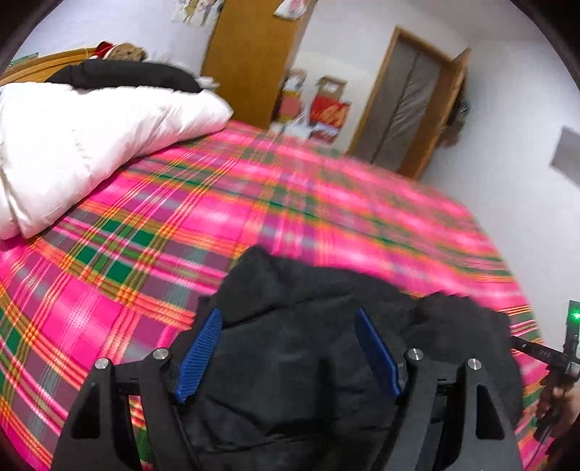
<question>Figure out whether the surface at (211, 130) or the surface at (201, 253) is nearer the camera.</question>
<answer>Should be the surface at (201, 253).</answer>
<question>Please estimate how far the surface at (221, 145) lies from the surface at (268, 180). Report lengths in centimetres. No need to be exact.</question>
<answer>About 30 centimetres, straight-line.</answer>
<question>distance camera the surface at (452, 166)
Report lengths in centimetres. No need to be exact.</question>
<answer>Its depth is about 176 centimetres.</answer>
<question>which one is more distant the surface at (268, 180) or the surface at (123, 247)</question>
<answer>Looks like the surface at (268, 180).</answer>
<question>How far is the surface at (266, 60) from me, looking through this camera? Report lengths in centimetres. No need to be exact.</question>
<answer>About 150 centimetres from the camera.</answer>
<question>Checking: how far is the surface at (221, 145) from my camera right now? Report lengths in centimetres. No need to be exact.</question>
<answer>Maybe 71 centimetres.</answer>
